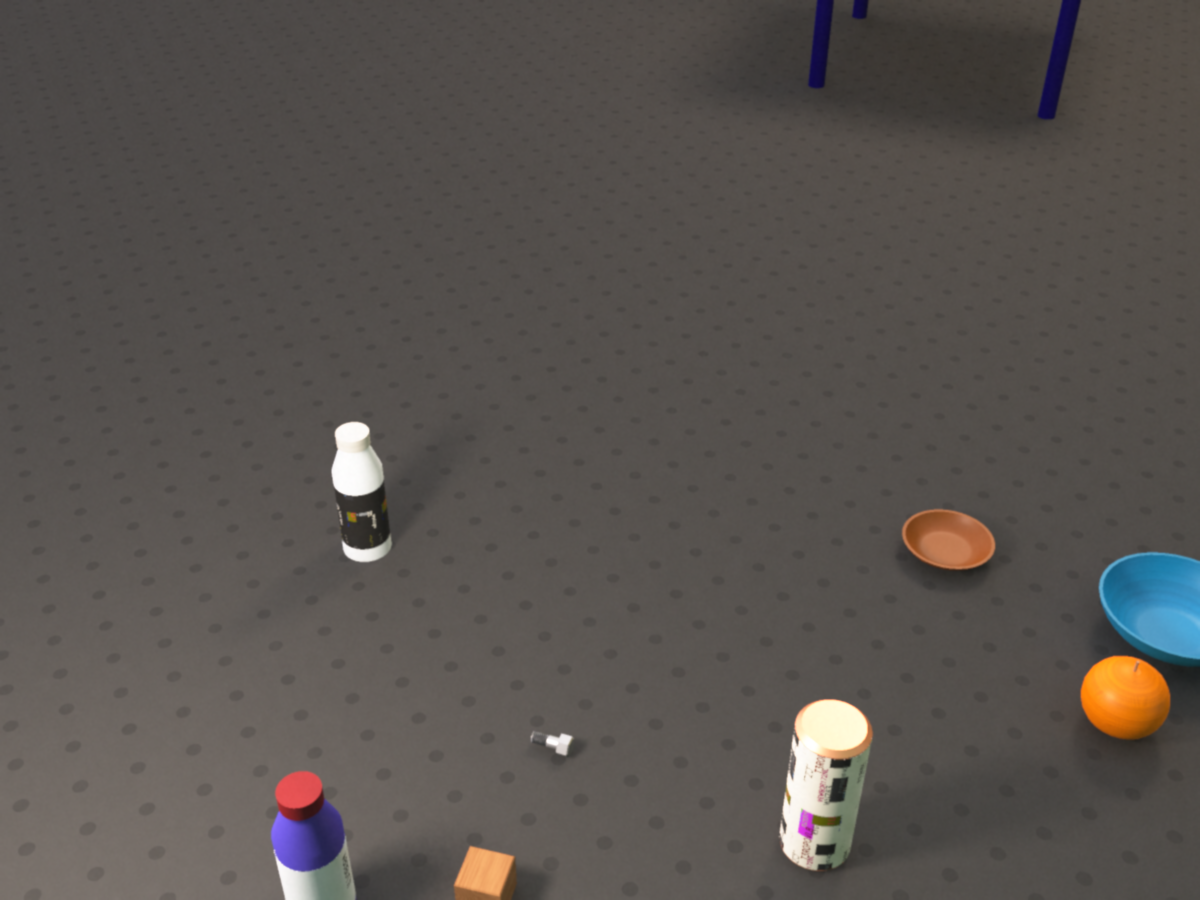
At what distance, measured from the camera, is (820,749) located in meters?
0.884

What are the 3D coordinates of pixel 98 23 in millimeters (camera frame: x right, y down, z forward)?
(-947, -806, 2447)

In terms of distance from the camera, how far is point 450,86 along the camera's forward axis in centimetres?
220.1

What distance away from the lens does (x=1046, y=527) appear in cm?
127.8

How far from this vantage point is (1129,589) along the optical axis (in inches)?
46.70

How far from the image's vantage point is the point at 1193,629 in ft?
3.804

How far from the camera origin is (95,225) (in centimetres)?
178.5

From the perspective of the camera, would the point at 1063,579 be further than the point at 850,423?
No

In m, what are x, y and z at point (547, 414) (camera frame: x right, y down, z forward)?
(-0.058, -0.039, 1.429)

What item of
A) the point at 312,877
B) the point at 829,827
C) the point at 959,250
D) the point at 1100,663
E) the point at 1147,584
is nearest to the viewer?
the point at 312,877

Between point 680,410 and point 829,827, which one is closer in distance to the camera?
point 829,827

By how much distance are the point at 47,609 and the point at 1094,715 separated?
3.000ft

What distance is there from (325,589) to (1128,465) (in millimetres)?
832

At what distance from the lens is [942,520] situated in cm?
127.0

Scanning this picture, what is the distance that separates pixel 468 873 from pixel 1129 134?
5.484 feet

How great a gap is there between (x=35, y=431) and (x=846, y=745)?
95.8 centimetres

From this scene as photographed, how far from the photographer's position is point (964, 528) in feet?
4.142
